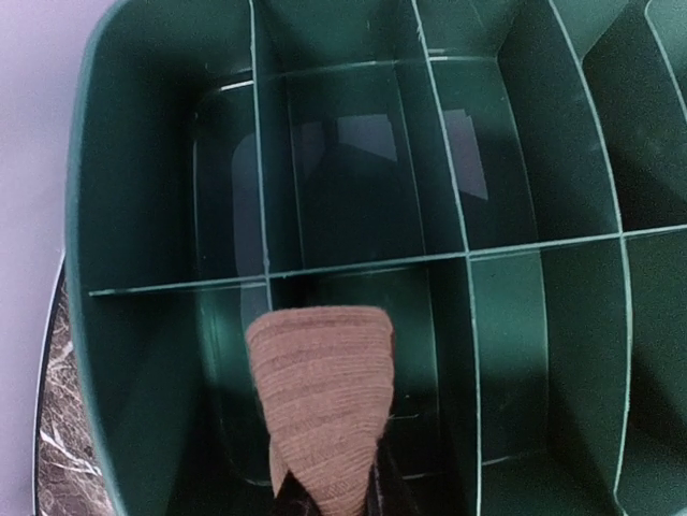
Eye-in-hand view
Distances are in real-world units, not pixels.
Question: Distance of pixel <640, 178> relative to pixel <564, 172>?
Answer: 0.061 m.

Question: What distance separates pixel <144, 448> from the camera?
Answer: 0.111 m.

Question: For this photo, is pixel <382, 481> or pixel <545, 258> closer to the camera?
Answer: Pixel <382, 481>.

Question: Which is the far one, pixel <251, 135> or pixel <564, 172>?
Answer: Pixel <251, 135>.

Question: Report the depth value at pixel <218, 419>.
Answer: 0.169 m.

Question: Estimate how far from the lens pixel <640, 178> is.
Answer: 0.140 m.

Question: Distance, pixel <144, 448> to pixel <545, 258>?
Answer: 0.192 m.

